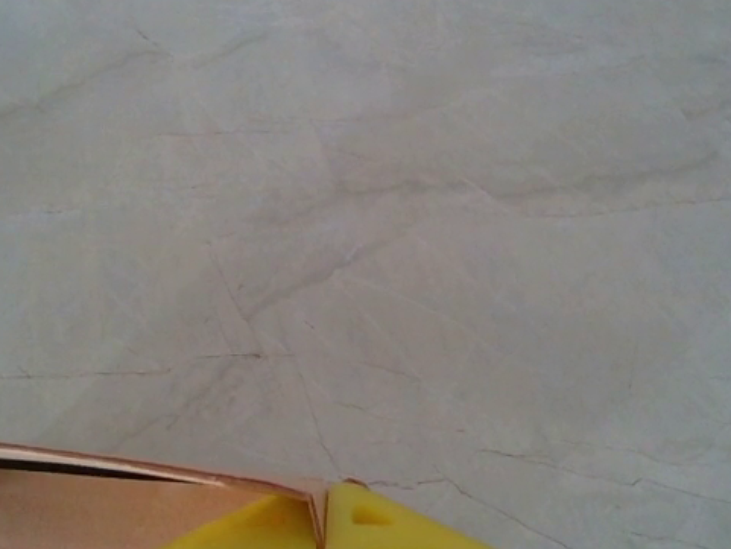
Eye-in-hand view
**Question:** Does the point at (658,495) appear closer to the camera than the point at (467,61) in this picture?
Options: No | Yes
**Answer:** Yes

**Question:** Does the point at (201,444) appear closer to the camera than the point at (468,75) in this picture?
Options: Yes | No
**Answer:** Yes

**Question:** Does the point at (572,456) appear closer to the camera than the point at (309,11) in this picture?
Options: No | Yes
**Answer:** Yes

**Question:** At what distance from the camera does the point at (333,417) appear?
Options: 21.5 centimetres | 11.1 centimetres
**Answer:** 21.5 centimetres

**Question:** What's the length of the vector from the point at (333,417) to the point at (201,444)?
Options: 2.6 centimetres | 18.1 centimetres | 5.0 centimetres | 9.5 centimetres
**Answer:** 5.0 centimetres

